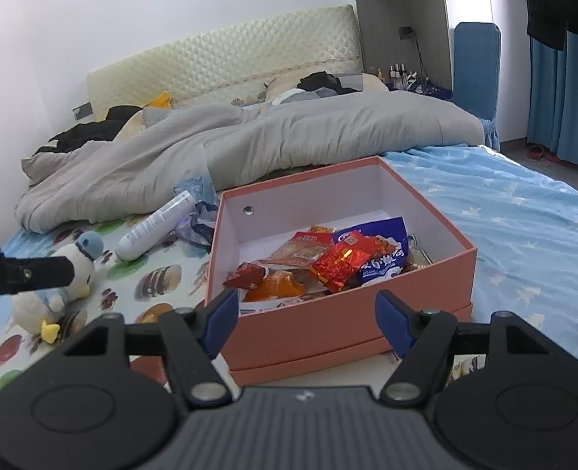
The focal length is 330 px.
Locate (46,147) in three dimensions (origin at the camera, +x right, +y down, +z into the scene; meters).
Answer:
(-1.601, -0.542, 1.698)

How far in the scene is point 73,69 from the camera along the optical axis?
176.2 centimetres

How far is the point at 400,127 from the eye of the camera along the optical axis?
0.838 metres

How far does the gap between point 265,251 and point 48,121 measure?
7.700 ft

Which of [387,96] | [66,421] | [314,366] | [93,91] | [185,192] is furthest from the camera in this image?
[93,91]

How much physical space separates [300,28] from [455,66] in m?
0.969

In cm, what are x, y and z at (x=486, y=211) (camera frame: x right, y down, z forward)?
(38.8, -4.3, 57.1)

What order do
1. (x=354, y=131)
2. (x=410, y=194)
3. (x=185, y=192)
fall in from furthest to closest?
(x=354, y=131), (x=185, y=192), (x=410, y=194)

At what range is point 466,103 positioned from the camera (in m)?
1.597

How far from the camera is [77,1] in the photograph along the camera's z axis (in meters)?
1.504

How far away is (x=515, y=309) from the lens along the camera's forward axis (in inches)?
14.35

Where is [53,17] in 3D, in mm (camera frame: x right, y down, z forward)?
(-1710, -1490, 1517)

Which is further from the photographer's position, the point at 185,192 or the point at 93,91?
the point at 93,91

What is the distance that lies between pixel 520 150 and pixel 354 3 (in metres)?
1.577

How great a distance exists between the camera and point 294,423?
0.050 meters

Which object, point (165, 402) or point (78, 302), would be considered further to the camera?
point (78, 302)

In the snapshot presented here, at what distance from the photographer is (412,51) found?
1.868 m

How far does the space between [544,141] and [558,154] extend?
0.193 meters

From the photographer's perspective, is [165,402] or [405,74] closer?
[165,402]

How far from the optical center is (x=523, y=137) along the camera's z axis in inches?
75.42

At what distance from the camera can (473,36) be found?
132.4 cm

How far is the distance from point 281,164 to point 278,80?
1.229m

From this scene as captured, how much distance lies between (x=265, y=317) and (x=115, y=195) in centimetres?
72.2
